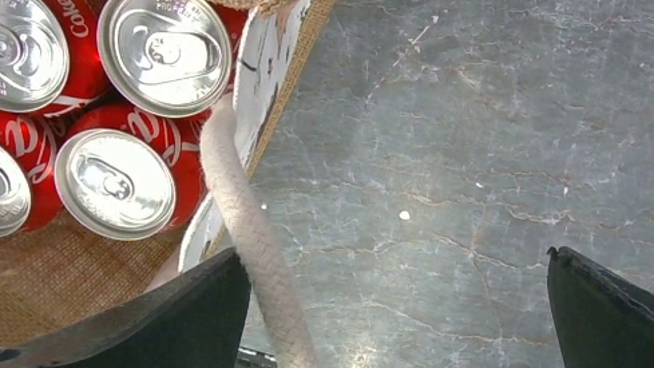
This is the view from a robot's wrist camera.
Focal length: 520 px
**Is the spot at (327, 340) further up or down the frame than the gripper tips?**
down

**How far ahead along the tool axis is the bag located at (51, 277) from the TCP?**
5.6 centimetres

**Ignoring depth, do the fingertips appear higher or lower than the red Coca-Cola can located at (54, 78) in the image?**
lower

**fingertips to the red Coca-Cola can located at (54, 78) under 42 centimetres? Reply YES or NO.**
YES

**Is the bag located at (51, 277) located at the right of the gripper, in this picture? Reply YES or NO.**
NO

